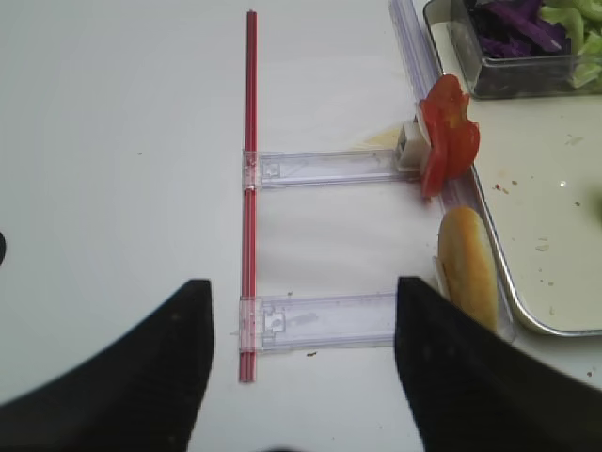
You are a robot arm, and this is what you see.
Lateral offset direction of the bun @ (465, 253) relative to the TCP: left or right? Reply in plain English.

Looks like right.

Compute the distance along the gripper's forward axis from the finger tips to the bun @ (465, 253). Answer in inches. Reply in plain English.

Roughly 5.1 inches.

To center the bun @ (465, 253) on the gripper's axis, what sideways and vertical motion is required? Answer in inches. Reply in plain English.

It's 3.7 inches right and 2.0 inches down in the gripper's frame.

